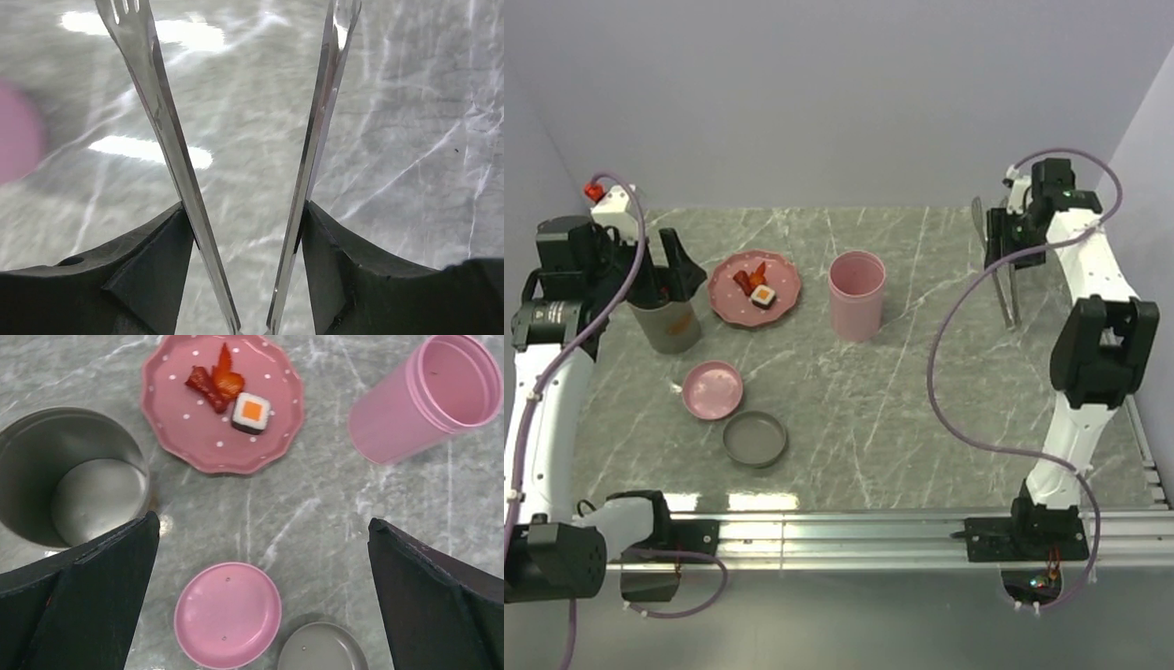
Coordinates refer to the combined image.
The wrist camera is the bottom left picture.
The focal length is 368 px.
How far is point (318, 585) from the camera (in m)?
0.445
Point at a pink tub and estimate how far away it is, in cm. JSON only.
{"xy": [391, 427], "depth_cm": 42.1}
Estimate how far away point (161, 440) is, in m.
0.406
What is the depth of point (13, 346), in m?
0.404
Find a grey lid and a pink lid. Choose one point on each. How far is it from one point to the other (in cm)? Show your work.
Grey lid: at (323, 665), depth ~ 42.0 cm
Pink lid: at (228, 616), depth ~ 40.3 cm
Difference across the image ~ 12.5 cm
Depth difference = 42.0 - 40.3 = 1.7 cm
Distance = sqrt(difference across the image**2 + depth difference**2) = sqrt(12.5**2 + 1.7**2) = 12.6 cm
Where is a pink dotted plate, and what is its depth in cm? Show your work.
Pixel: (179, 427)
Edges: (141, 395), (302, 399)
Span in pixels = sqrt((302 - 141)**2 + (399 - 395)**2) = 161 px
True span ~ 19.3 cm
Distance = focal length * true span / span in pixels = 368 * 19.3 / 161 = 44.1 cm
